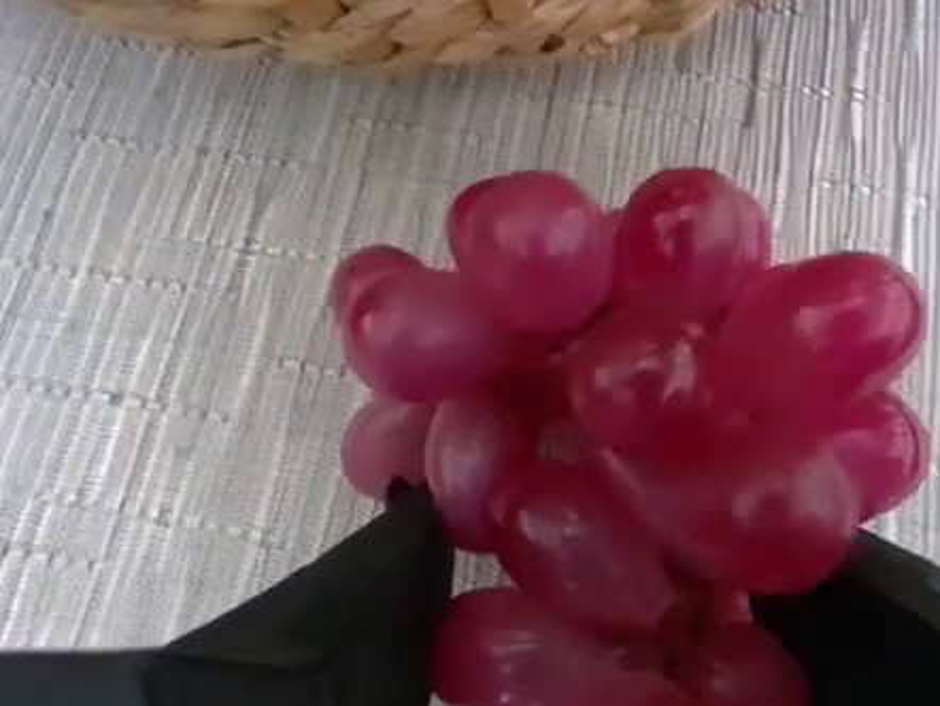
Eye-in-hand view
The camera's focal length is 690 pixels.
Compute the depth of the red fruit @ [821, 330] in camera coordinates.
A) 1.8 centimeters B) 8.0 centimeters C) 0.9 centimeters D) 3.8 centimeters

B) 8.0 centimeters

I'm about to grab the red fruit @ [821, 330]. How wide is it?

1.8 centimeters

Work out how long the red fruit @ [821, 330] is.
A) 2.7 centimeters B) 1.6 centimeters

A) 2.7 centimeters

